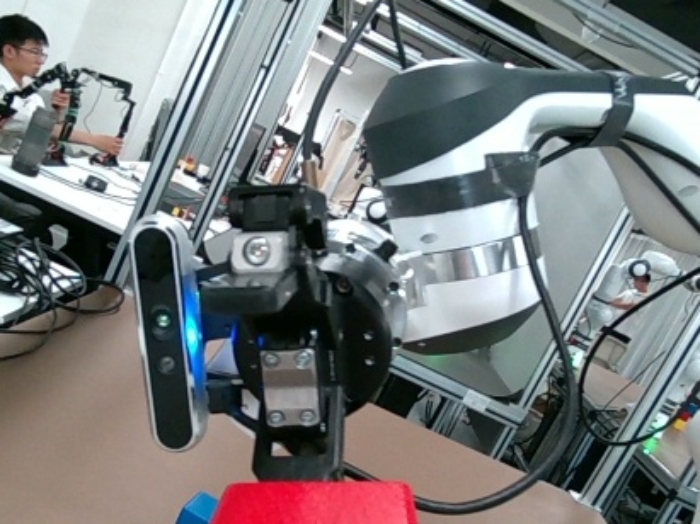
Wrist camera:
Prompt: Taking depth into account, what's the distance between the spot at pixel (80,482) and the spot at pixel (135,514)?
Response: Approximately 75 millimeters

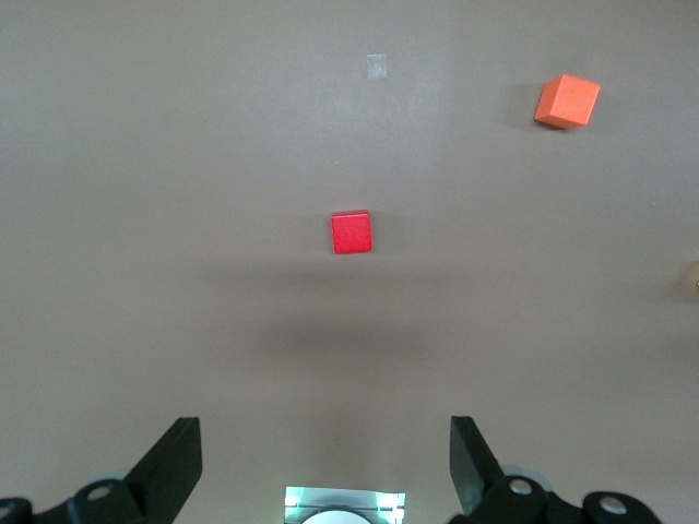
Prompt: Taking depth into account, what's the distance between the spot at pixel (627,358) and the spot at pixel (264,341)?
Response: Approximately 548 millimeters

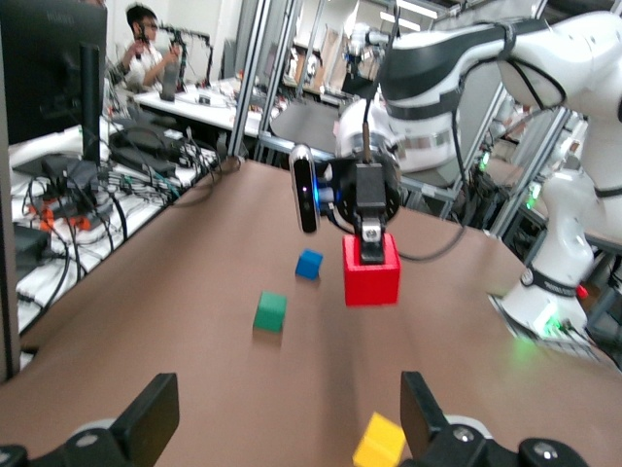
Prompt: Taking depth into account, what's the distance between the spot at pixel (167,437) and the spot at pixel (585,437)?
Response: Approximately 829 millimeters

